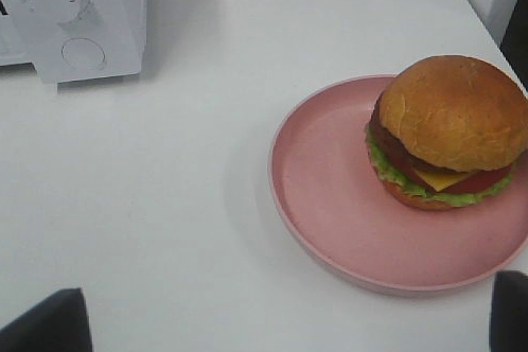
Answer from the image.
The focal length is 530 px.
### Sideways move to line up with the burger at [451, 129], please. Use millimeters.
117 mm to the right, roughly.

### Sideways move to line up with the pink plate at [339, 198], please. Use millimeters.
52 mm to the right, roughly.

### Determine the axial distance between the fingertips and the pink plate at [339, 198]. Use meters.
I'd say 0.284 m.

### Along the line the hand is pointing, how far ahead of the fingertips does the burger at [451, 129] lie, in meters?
About 0.238 m.

